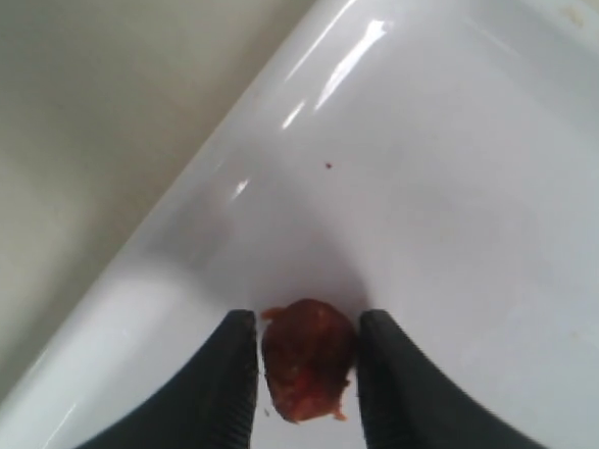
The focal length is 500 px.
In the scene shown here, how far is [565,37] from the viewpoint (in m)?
0.109

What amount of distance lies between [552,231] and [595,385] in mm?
36

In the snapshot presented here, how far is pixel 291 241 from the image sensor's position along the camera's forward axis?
0.447 feet

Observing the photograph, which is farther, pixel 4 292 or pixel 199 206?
pixel 4 292

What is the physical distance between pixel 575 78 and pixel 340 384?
87mm

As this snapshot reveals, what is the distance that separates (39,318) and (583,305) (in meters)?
0.158

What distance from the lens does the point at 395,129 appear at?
0.126 metres

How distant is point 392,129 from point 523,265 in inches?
1.79

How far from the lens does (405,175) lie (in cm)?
12.6

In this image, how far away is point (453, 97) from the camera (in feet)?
0.399

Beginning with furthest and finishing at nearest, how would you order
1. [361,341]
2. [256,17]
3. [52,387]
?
[52,387]
[256,17]
[361,341]

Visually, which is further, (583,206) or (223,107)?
(223,107)

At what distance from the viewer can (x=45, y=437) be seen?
16.7 centimetres

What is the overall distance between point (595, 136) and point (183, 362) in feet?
0.403

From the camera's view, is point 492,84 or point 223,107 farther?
point 223,107

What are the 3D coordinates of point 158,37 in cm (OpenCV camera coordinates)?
(-4.2, -5.5, 14.8)

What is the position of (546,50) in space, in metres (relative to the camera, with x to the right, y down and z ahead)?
(0.055, -0.039, 0.112)

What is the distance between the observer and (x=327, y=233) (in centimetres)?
13.3

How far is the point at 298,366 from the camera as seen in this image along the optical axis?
4.50 inches

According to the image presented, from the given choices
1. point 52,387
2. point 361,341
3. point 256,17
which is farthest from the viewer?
point 52,387

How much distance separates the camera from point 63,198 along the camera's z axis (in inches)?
6.36

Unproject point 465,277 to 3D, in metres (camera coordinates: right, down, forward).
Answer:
(0.041, 0.013, 0.123)

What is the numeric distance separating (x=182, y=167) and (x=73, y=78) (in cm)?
4.8
